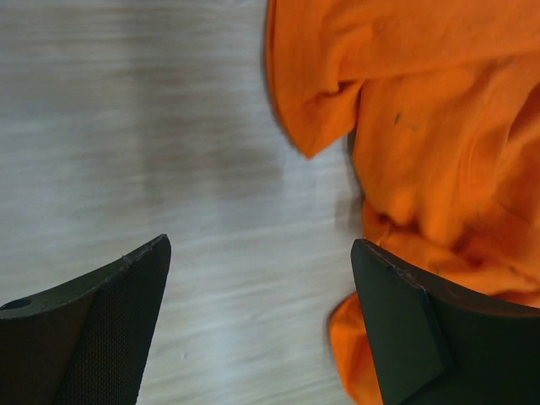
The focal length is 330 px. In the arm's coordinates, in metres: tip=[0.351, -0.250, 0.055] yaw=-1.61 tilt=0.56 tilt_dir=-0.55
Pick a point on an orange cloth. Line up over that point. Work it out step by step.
Orange cloth: at (445, 116)
Spot straight below the gripper: (243, 211)
Offset right in the image: about 0.099 m
Offset up in the image: about 0.052 m
Image right, in the arm's axes = (cos(yaw), sin(yaw)) = (cos(-1.61), sin(-1.61)) = (-0.039, -0.999)
Image up, in the arm's axes = (-sin(yaw), cos(yaw)) = (0.999, -0.039)
Move = offset right * image right + offset up * image up = 0.099 * (-0.039, -0.999) + 0.052 * (0.999, -0.039) = (0.048, -0.101) m
Target = tip + move = (0.351, -0.250) + (0.048, -0.101) = (0.399, -0.351) m
Length of the move = sqrt(0.048^2 + (-0.101)^2) = 0.112 m
Lined up before the move (within 0.02 m)? 0.112 >= 0.02, so no
